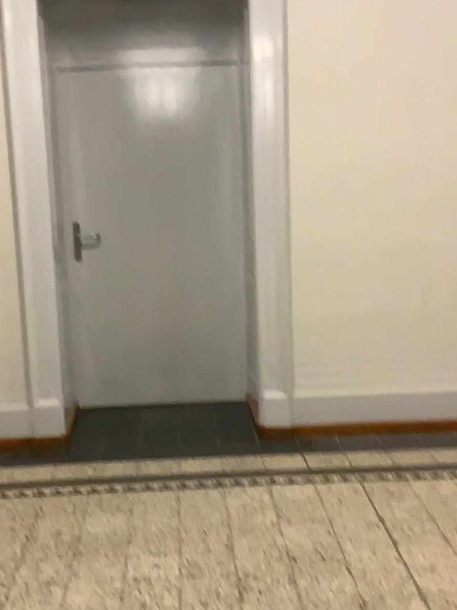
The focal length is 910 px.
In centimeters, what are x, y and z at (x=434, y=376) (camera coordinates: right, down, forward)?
(106, 37, 478)

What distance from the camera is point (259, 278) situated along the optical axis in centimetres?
463

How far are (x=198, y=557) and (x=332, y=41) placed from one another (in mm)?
2536

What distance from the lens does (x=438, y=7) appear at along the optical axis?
448cm

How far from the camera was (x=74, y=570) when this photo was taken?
336cm

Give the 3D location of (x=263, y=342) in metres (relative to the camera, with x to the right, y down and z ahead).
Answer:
(0.18, 0.19, 4.67)

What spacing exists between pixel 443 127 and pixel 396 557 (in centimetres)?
219

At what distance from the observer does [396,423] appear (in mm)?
4794

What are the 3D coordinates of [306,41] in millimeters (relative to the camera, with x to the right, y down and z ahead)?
(381, -1291, 4476)

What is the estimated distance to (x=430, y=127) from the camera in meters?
4.57

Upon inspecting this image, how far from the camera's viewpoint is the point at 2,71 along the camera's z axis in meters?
4.37

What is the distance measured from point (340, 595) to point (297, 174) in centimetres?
218

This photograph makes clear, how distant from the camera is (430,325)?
186 inches

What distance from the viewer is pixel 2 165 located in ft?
14.6

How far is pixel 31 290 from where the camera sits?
180 inches
